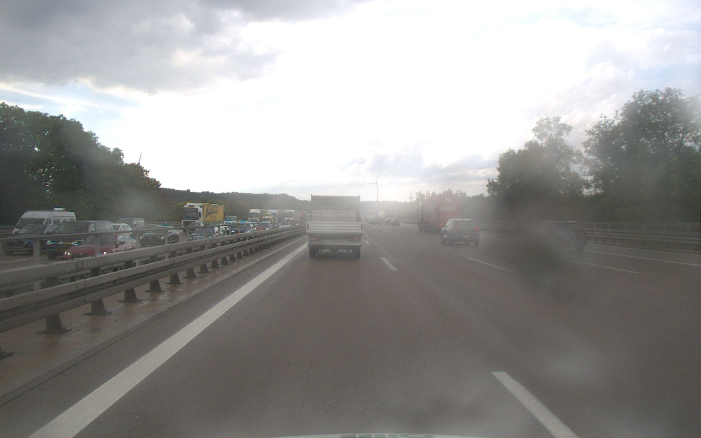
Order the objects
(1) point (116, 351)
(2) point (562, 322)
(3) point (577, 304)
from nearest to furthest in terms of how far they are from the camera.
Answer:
(1) point (116, 351), (2) point (562, 322), (3) point (577, 304)

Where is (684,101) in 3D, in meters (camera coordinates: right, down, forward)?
(43.80, -14.51, 78.67)

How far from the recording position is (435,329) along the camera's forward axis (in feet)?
27.1

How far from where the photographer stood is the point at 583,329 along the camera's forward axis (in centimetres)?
833

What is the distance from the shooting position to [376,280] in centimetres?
1470

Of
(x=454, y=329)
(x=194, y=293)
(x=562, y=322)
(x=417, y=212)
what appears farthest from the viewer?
(x=417, y=212)

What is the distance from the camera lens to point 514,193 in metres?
77.7

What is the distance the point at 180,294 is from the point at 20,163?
6838 centimetres

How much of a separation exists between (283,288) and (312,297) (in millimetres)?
1572

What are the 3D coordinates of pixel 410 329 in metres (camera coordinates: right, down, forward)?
(0.77, 1.52, 8.30)

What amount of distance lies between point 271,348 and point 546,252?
75.0 ft

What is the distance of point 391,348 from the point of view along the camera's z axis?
7.06m

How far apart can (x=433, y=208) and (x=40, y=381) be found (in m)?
56.8

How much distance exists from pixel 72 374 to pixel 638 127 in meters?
83.4

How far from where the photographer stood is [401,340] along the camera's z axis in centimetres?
744

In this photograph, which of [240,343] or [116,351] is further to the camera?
[240,343]

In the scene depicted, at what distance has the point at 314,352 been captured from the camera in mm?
6745

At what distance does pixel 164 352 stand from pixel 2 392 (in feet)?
6.43

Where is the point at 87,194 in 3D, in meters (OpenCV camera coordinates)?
(-36.20, -2.68, 79.49)

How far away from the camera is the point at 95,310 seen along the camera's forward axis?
28.2ft

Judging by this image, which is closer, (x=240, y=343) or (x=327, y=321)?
(x=240, y=343)

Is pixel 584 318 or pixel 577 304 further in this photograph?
pixel 577 304

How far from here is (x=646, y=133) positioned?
78539 millimetres
